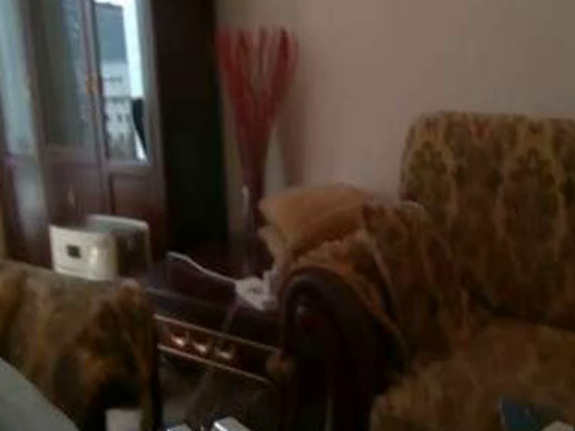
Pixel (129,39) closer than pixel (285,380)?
no
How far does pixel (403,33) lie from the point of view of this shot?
~2.08 m
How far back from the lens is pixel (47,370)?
~1.14 m
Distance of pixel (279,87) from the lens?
~2.38 m
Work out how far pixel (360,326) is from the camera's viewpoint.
~1.32 m
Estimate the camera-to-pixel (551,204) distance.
~1.52 m
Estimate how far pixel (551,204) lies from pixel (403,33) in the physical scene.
~0.88 m
